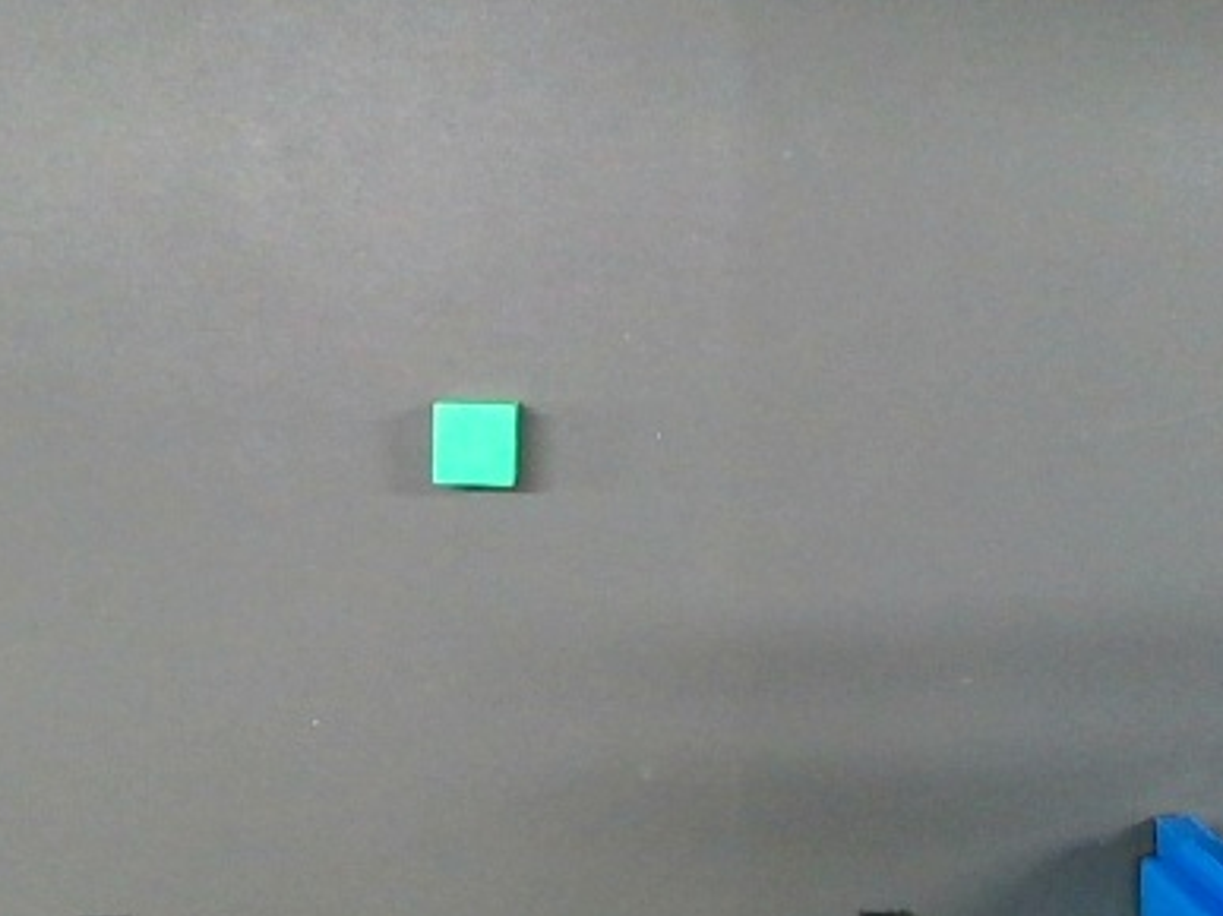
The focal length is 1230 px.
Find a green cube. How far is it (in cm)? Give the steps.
Location: (475, 450)
Edges: (475, 402), (475, 488)
Span in the image = 488 − 402 = 86 px
True span ≈ 3.7 cm
Distance from the camera = focal length × true span / span in the image = 1230 × 3.7 / 86 = 52.9 cm
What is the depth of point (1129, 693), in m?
0.579
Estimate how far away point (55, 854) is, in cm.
59.7
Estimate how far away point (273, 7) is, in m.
0.528
